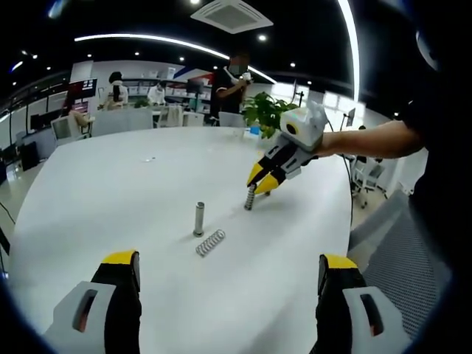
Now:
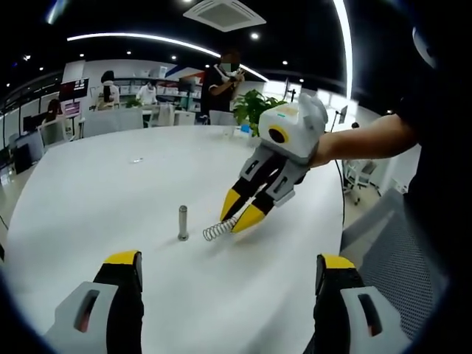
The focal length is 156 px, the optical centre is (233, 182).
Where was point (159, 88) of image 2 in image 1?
[168, 89]
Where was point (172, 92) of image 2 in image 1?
[181, 93]
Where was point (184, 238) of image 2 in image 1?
[200, 235]
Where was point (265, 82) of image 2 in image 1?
[273, 84]
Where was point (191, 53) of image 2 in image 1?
[199, 54]
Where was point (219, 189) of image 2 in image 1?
[232, 187]
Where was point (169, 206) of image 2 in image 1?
[182, 205]
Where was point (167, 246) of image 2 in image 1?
[181, 242]
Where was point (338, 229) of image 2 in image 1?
[346, 229]
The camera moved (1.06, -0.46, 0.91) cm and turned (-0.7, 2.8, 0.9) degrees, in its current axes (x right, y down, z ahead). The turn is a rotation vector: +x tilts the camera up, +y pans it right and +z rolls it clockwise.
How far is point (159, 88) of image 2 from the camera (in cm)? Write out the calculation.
Match in image 1: (168, 89)
Lens distortion: too large to triangulate
Depth by eye: about 386.8 cm
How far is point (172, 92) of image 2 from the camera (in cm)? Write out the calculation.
Match in image 1: (181, 93)
Lens distortion: too large to triangulate
Depth by eye: about 420.3 cm
